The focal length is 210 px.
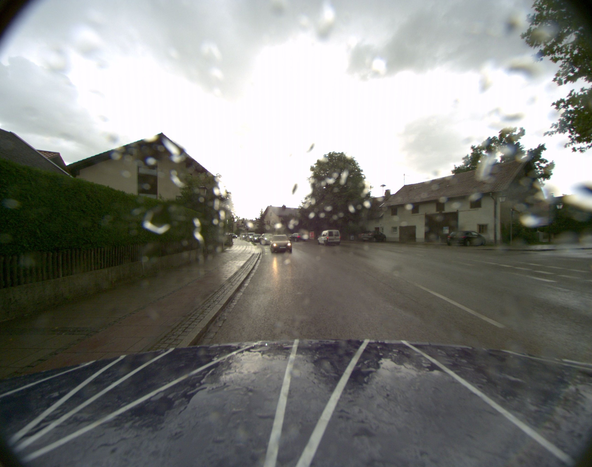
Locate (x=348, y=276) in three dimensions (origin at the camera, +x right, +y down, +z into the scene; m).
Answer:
(1.93, 1.52, 7.83)

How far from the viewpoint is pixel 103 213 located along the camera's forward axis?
208 inches

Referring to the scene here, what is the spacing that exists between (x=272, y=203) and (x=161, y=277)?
6472cm

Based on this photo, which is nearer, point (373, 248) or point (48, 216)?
point (48, 216)

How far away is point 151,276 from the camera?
7.17 m

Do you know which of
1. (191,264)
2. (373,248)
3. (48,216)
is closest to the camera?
(48,216)

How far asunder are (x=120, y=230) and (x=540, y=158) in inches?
1686

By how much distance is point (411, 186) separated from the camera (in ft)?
107

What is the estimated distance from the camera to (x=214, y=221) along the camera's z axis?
15134mm

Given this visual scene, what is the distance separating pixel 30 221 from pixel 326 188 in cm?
3130

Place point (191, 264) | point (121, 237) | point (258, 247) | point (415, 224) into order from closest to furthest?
point (121, 237)
point (191, 264)
point (258, 247)
point (415, 224)

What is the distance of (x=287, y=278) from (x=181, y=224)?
220 inches

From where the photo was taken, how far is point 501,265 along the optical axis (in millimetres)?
9065

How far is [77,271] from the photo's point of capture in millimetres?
4648

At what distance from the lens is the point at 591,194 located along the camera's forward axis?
39.7 m

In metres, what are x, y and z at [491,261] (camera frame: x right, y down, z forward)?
(9.59, 1.26, 10.25)

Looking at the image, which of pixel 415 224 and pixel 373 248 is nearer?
pixel 373 248

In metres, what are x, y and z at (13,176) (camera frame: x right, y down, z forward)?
(-4.91, -1.03, 3.61)

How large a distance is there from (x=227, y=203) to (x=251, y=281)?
942 cm

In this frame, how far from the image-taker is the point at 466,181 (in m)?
24.8

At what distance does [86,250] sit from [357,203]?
32.2 meters

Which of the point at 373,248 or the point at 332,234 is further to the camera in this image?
the point at 332,234

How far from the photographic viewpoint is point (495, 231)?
20.5 metres
